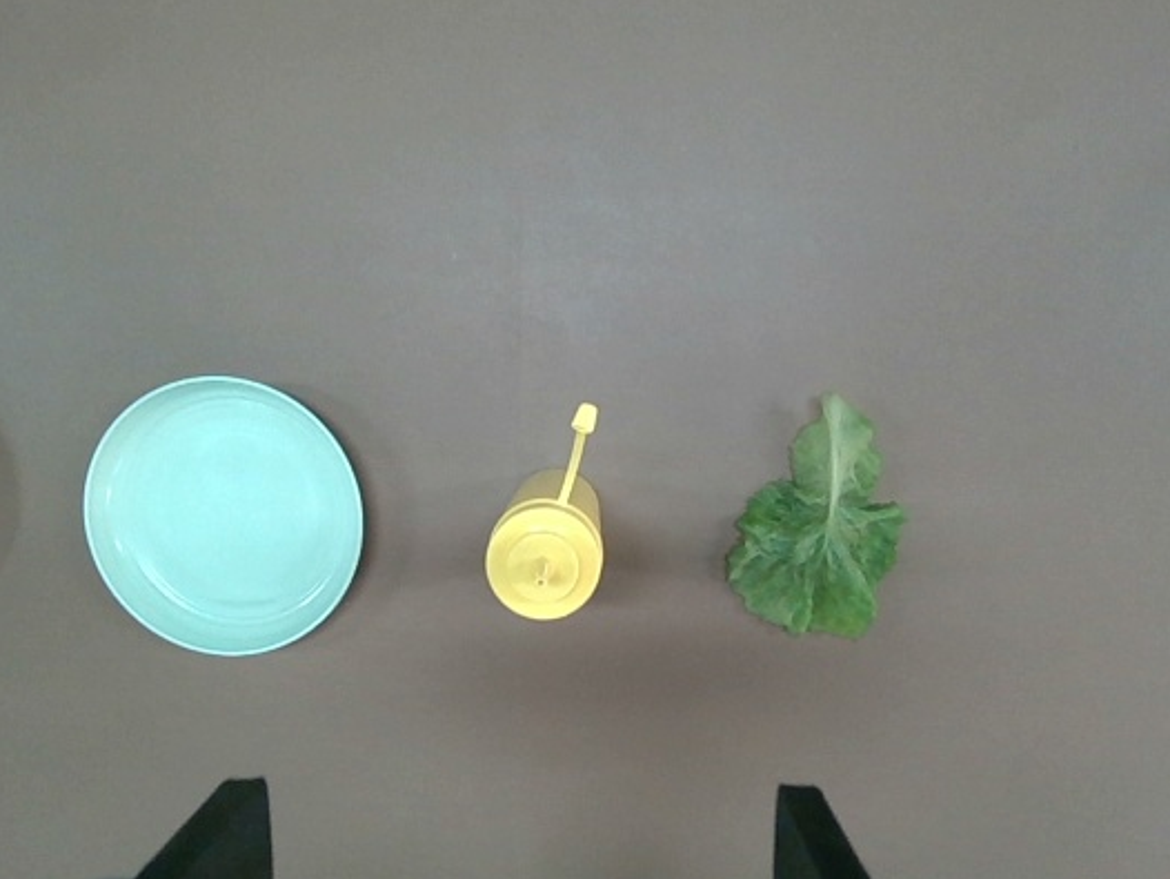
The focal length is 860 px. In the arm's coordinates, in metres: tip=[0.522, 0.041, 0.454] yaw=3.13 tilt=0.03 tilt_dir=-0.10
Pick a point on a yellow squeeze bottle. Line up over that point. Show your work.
Yellow squeeze bottle: pixel (546, 544)
Going straight down, the gripper lands at: (580, 545)
Gap right in the picture ≈ -0.017 m
Gap up in the picture ≈ 0.001 m
Picture right, in the arm's axes = (cos(yaw), sin(yaw)) = (cos(3.13), sin(3.13)) = (-1.000, 0.012)
Picture up, in the arm's axes = (-sin(yaw), cos(yaw)) = (-0.012, -1.000)
Move = gap right × picture right + gap up × picture up = -0.017 × (-1.000, 0.012) + 0.001 × (-0.012, -1.000) = (0.017, -0.001) m
New position = tip + move = (0.522, 0.041) + (0.017, -0.001) = (0.539, 0.040) m
Length of the move = √(0.017² + (-0.001)²) = 0.017 m
Lined up before moving (within 0.02 m)? 0.017 < 0.02, so yes
